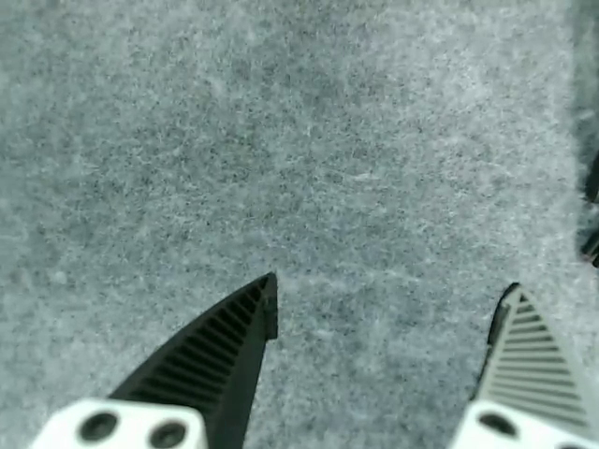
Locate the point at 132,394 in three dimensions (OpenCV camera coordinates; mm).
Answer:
(-31, 32, 80)

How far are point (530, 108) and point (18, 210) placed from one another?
0.616 ft

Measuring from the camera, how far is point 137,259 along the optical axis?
0.505ft

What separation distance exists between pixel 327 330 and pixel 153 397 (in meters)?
0.080

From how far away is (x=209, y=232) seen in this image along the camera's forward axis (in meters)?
0.153

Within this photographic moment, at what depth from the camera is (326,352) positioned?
0.497ft

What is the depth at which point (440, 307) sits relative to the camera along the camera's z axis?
15.0cm

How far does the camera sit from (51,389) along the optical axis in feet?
0.507

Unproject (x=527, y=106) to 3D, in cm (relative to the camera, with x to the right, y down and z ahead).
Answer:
(8.1, -4.2, 15.0)

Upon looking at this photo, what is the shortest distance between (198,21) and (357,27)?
0.057m

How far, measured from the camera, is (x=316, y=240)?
0.152 m

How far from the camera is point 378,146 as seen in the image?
151mm

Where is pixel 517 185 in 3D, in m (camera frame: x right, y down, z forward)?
(0.077, -0.014, 0.150)

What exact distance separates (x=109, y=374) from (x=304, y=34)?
14.1 centimetres

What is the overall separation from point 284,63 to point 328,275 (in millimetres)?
78

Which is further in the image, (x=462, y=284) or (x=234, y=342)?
(x=462, y=284)

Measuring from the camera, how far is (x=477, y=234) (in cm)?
15.0

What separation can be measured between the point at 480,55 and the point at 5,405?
0.703 ft

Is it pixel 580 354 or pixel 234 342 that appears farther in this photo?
pixel 580 354

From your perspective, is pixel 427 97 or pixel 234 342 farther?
pixel 427 97

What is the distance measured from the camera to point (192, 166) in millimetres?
153
